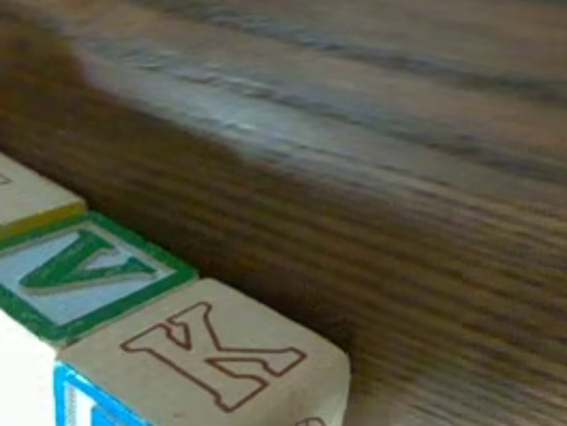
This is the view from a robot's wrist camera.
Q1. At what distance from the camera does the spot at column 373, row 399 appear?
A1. The spot at column 373, row 399 has a depth from the camera of 107 mm.

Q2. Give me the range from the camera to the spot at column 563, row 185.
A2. The z-distance from the camera to the spot at column 563, row 185 is 81 mm.

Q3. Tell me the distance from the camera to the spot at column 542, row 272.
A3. In this image, the depth of the spot at column 542, row 272 is roughly 85 mm.

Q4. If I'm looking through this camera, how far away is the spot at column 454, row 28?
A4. The spot at column 454, row 28 appears at a camera distance of 84 mm.

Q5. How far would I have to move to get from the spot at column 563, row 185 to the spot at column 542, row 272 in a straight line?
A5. The 3D distance between the spot at column 563, row 185 and the spot at column 542, row 272 comes to 12 mm.

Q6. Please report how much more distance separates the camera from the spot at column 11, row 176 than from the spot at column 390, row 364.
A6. The depth of the spot at column 11, row 176 minus the depth of the spot at column 390, row 364 comes out to 32 mm.

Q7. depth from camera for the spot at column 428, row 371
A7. Seen from the camera, the spot at column 428, row 371 lies at a depth of 99 mm.

